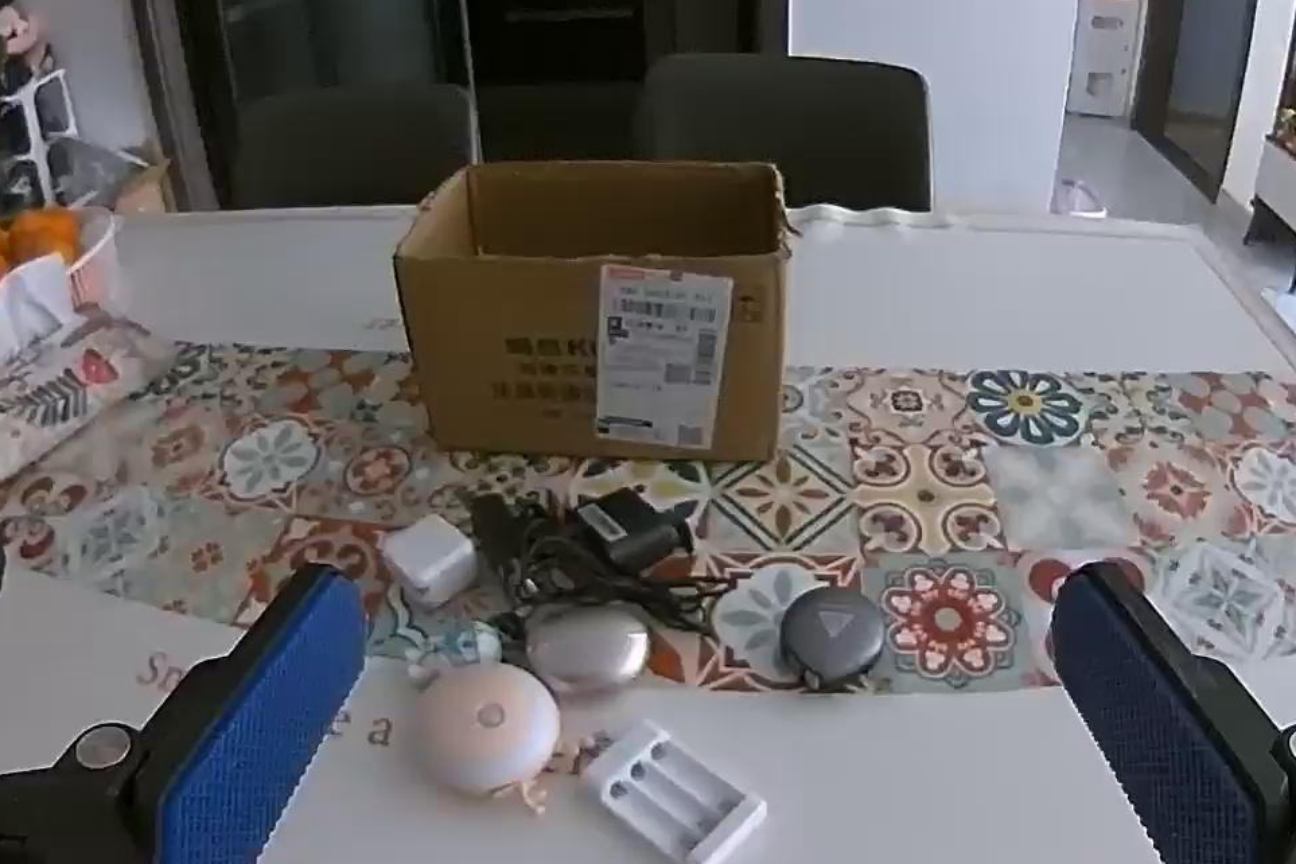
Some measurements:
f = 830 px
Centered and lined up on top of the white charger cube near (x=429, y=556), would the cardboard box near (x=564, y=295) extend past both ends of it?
yes
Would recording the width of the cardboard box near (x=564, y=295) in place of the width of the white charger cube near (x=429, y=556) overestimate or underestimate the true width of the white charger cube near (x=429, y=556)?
overestimate
